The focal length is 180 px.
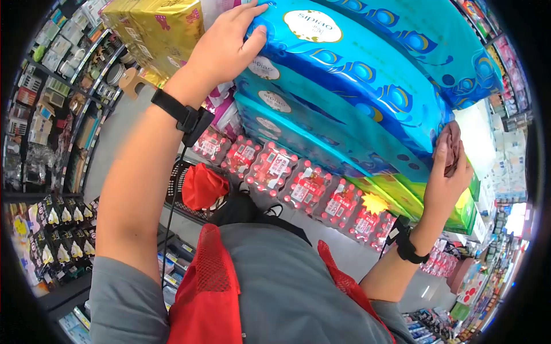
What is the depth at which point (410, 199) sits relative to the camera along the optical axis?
53.3cm

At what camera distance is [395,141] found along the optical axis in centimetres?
26.5

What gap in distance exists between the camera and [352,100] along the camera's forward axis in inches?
9.67

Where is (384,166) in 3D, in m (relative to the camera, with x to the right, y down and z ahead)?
(0.303, 0.004, 0.402)

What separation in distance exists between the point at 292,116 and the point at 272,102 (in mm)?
68

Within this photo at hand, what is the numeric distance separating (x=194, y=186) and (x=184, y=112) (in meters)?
0.886

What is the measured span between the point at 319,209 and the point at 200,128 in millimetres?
784

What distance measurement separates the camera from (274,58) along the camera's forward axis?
24.4 cm

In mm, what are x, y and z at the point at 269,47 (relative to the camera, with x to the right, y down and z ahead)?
(-1, -176, 222)

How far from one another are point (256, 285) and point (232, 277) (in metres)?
0.038

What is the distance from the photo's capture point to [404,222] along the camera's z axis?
0.260 meters

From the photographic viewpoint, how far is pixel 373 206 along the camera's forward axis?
793 mm

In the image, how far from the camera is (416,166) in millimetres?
280

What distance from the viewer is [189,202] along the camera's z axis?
3.632ft

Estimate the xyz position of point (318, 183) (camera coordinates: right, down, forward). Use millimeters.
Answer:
(225, 89, 812)

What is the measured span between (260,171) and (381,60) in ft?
2.134

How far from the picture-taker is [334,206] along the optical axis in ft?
2.591
